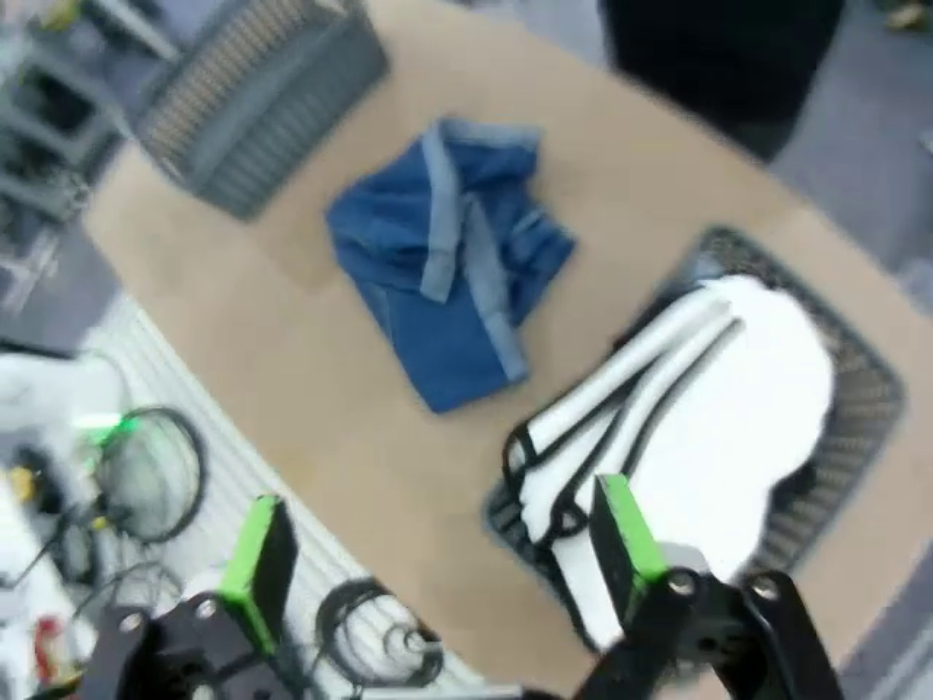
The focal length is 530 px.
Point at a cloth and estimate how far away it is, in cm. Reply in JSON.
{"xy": [445, 244], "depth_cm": 45.7}
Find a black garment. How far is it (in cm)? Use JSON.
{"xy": [736, 61], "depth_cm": 51.4}
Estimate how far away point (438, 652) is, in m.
0.619
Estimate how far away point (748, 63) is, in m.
0.503
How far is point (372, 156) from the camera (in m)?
0.584
